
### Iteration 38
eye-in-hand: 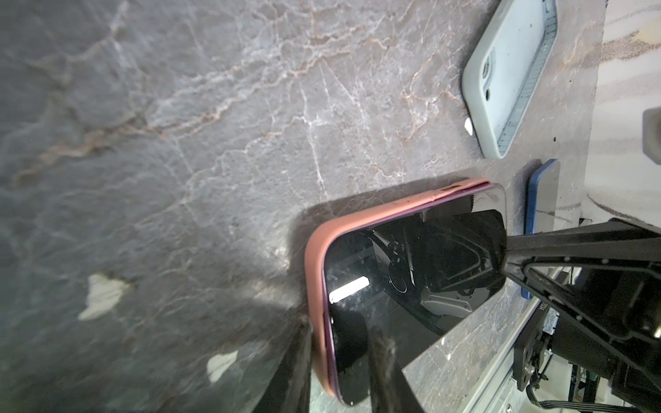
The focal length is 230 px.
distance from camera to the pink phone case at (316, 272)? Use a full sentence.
The camera sees the pink phone case at (316, 272) at a depth of 0.085m.

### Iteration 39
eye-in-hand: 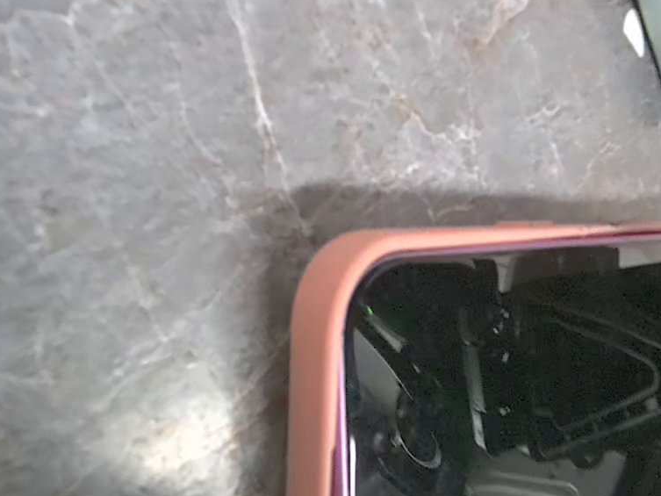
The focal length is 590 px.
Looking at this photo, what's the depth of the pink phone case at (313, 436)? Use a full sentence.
The pink phone case at (313, 436) has a depth from the camera of 0.088m.
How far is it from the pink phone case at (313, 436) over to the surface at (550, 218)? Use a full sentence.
Measured in 3D, the distance from the pink phone case at (313, 436) to the surface at (550, 218) is 0.086m.
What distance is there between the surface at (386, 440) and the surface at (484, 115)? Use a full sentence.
In the real scene, the surface at (386, 440) and the surface at (484, 115) are separated by 0.070m, point to point.
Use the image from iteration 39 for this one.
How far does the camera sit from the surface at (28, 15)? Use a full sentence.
The image puts the surface at (28, 15) at a depth of 0.075m.

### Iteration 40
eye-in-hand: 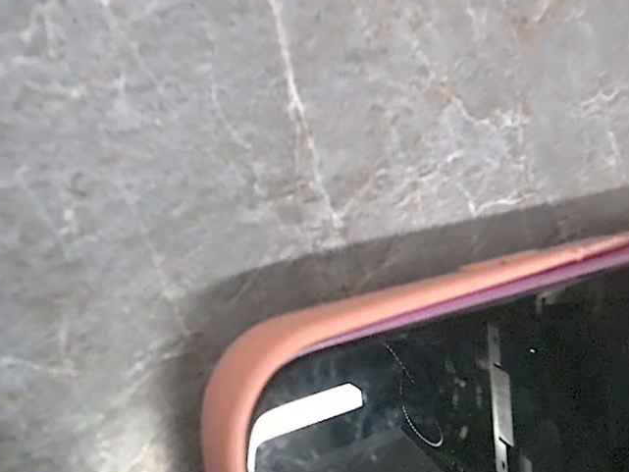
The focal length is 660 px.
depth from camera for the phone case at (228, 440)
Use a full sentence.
Measured from the camera, the phone case at (228, 440) is 0.081m away.
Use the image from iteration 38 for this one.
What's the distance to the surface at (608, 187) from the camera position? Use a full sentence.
The depth at the surface at (608, 187) is 0.458m.
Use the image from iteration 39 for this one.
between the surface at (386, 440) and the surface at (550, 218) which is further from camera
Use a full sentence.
Checking the surface at (386, 440) against the surface at (550, 218), the farther from the camera turns out to be the surface at (550, 218).
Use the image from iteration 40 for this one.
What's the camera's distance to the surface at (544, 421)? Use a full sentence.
The z-distance from the camera to the surface at (544, 421) is 0.112m.
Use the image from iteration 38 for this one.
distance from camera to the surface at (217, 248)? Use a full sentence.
The surface at (217, 248) is at a depth of 0.074m.
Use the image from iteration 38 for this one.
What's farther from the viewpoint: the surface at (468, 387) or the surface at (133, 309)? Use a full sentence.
Between the surface at (133, 309) and the surface at (468, 387), the one that lies farther from the camera is the surface at (468, 387).
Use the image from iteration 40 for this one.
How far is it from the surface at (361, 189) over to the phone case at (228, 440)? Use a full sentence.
The segment joining the surface at (361, 189) and the phone case at (228, 440) has a length of 0.044m.
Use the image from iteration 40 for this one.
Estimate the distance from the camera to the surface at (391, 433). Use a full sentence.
Along the camera's viewing axis, the surface at (391, 433) is 0.094m out.
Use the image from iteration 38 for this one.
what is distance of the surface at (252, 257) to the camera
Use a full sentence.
Along the camera's viewing axis, the surface at (252, 257) is 0.081m out.
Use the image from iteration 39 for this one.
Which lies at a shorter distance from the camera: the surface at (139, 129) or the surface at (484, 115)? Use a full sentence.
The nearer to the camera, of the surface at (139, 129) and the surface at (484, 115), is the surface at (139, 129).
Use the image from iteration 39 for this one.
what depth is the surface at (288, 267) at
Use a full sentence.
The distance from the camera to the surface at (288, 267) is 0.098m.
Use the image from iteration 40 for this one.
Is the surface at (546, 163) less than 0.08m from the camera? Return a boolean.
false
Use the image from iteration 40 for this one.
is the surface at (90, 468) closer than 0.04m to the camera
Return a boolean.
false
